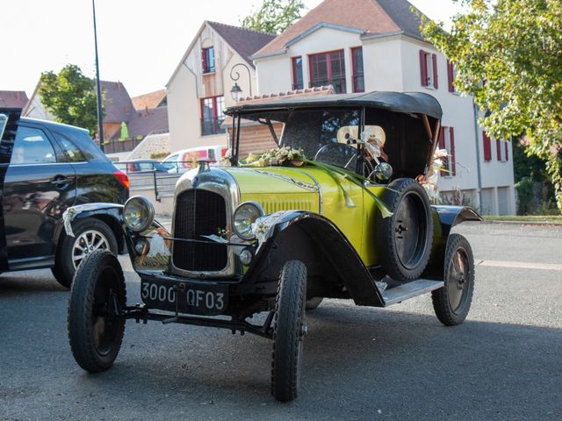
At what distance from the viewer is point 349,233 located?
225 inches

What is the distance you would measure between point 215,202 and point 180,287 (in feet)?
2.08

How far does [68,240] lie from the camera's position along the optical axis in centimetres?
802

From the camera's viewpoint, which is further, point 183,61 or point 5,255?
point 183,61

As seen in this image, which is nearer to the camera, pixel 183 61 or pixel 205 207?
pixel 205 207

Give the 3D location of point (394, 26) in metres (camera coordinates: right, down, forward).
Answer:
(4.68, -7.57, 29.94)

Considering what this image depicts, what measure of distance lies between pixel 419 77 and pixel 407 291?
26.1 meters

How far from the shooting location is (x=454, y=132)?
1318 inches

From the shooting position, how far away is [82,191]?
8242 millimetres

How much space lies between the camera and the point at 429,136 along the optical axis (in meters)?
7.13

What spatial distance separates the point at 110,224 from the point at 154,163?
20922 millimetres

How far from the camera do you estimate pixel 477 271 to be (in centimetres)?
1008

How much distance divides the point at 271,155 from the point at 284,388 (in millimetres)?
2227

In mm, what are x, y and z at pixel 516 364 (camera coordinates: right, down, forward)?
(1724, 1127, 5316)

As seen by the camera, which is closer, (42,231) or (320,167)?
(320,167)

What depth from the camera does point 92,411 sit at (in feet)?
13.7

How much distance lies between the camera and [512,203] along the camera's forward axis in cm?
3850

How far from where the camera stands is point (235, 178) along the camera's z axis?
498cm

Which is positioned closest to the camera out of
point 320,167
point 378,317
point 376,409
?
point 376,409

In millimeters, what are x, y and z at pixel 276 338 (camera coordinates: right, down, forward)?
(-28, 750, 4270)

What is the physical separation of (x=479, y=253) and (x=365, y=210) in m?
6.84

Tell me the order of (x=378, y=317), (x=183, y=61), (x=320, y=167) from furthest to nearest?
(x=183, y=61) > (x=378, y=317) > (x=320, y=167)

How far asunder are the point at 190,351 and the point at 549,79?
13681mm
